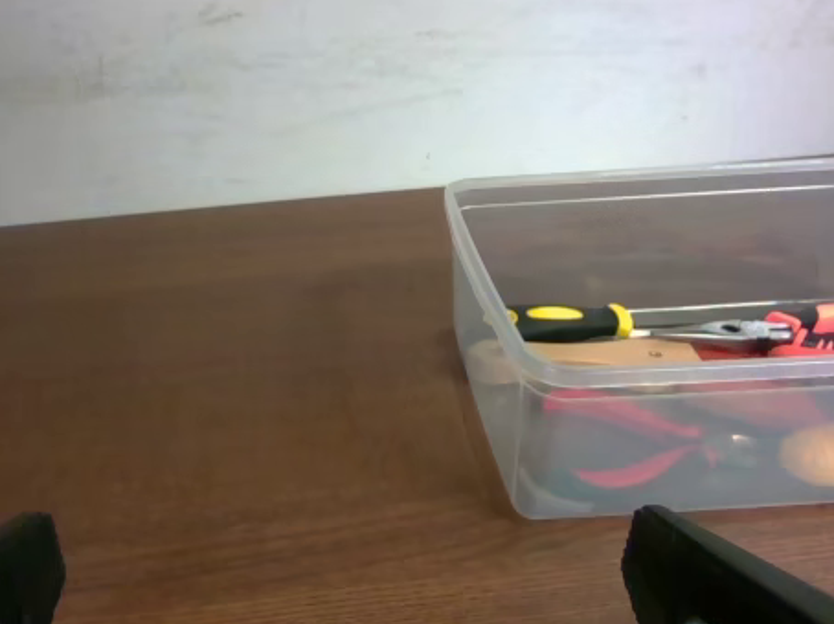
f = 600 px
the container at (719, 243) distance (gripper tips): 38.5 cm.
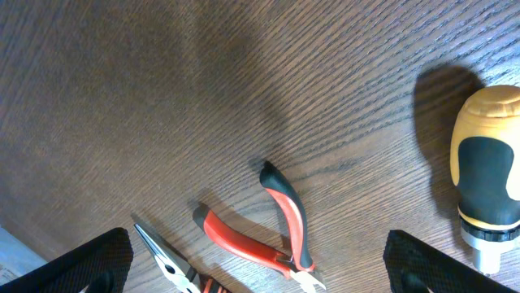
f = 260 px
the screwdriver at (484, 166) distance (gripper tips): 10.1 cm.
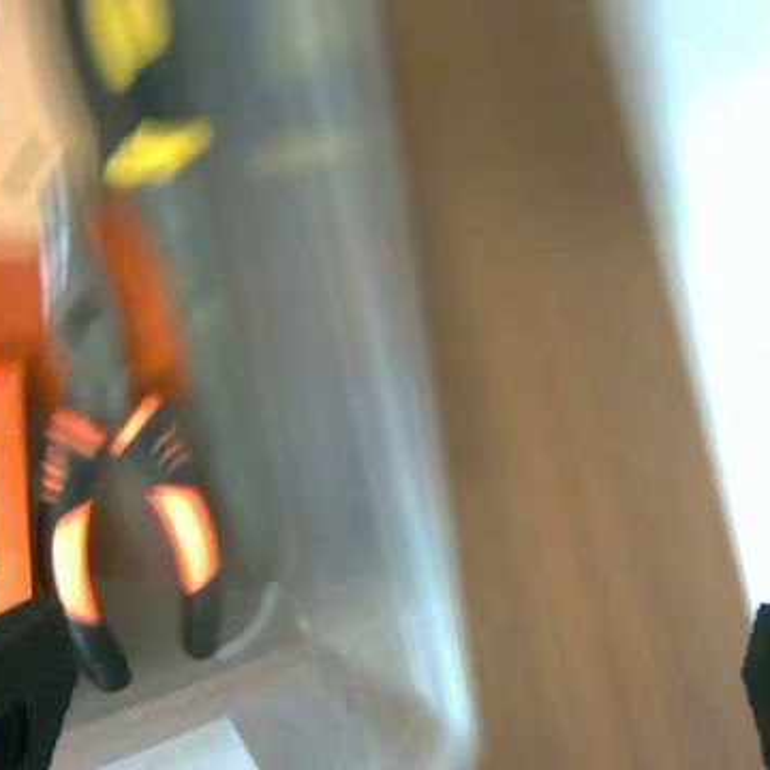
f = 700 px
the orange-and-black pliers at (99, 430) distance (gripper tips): 16.6 cm.
